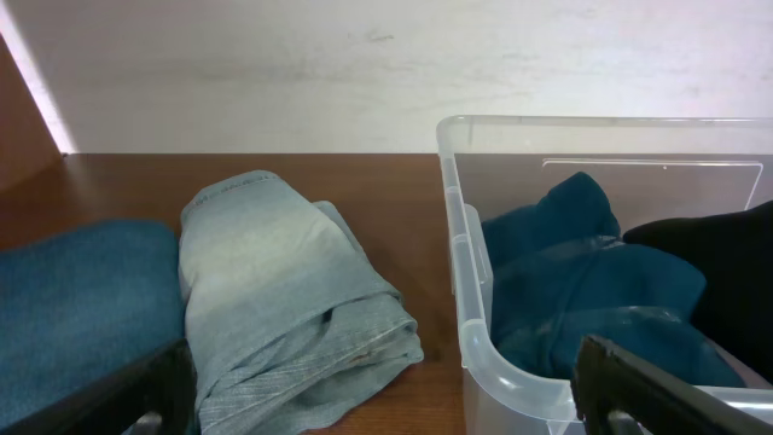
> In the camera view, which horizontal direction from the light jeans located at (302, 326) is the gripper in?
right
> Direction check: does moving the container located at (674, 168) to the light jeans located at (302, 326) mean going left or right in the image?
left
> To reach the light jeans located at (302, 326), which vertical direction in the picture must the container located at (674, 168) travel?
down
